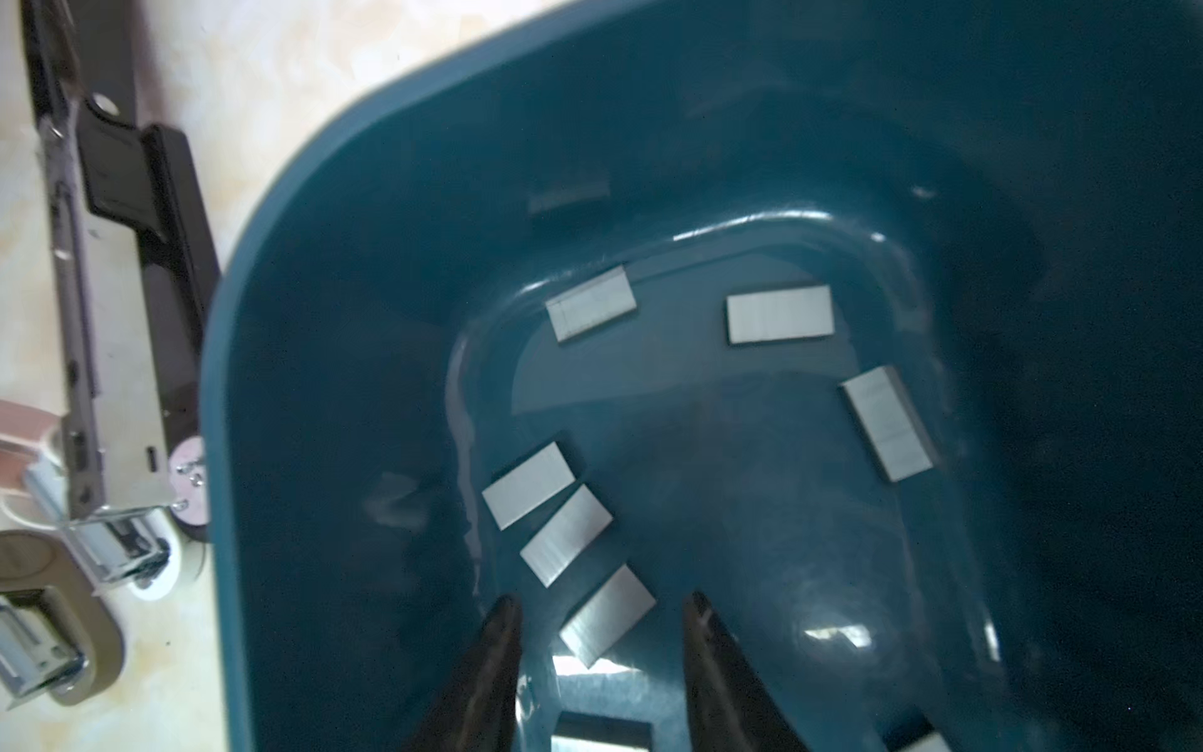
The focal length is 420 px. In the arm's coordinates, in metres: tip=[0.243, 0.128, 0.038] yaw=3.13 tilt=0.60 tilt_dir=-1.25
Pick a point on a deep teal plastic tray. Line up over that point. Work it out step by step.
Deep teal plastic tray: at (311, 365)
Going straight down, the gripper lands at: (614, 574)
Gap right in the picture ~ -0.058 m
Gap up in the picture ~ 0.053 m
Picture right, in the arm's axes = (cos(yaw), sin(yaw)) = (cos(3.13), sin(3.13)) = (-1.000, 0.012)
Picture up, in the arm's axes = (-sin(yaw), cos(yaw)) = (-0.012, -1.000)
Move = gap right * picture right + gap up * picture up = -0.058 * (-1.000, 0.012) + 0.053 * (-0.012, -1.000) = (0.057, -0.054) m
Goal = tip + move = (0.243, 0.128) + (0.057, -0.054) = (0.300, 0.074) m
Length of the move = sqrt(0.057**2 + (-0.054)**2) = 0.079 m
Lined up to begin with (within 0.02 m)? 0.079 >= 0.02, so no
